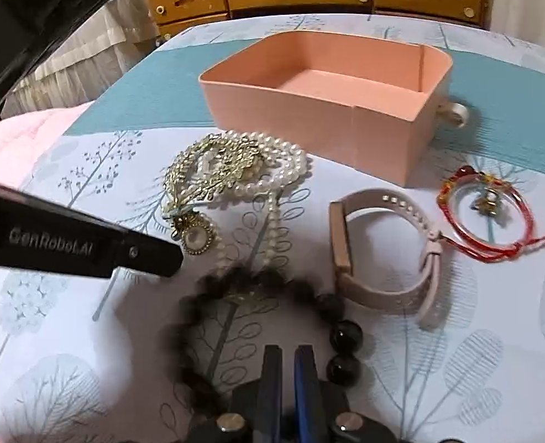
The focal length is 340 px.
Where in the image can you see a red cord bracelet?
(485, 206)

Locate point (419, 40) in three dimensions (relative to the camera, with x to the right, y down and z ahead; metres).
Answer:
(0.184, -0.241, 0.365)

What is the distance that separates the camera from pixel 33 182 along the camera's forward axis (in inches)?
12.08

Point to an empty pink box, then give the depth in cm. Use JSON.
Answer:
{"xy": [329, 78], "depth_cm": 30.5}

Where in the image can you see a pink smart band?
(374, 244)

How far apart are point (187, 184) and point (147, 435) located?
0.16 m

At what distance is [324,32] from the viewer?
0.929ft

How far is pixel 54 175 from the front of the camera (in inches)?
11.82

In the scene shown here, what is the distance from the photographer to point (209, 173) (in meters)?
0.23

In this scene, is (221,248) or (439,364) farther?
(221,248)

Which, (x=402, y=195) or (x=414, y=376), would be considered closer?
(x=414, y=376)

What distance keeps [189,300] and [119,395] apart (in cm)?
6.4

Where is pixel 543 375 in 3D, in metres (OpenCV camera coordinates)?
(0.127, 0.067, 0.108)

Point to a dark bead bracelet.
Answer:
[263, 321]

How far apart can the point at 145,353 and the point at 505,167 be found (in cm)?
25.8

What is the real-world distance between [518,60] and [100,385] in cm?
54.2

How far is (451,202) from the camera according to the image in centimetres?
18.2

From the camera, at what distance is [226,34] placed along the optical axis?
0.48 metres

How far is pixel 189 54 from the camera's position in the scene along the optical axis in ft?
1.45

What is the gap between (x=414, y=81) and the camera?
26.4 centimetres

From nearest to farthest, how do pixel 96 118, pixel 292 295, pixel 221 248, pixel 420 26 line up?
pixel 292 295, pixel 221 248, pixel 96 118, pixel 420 26
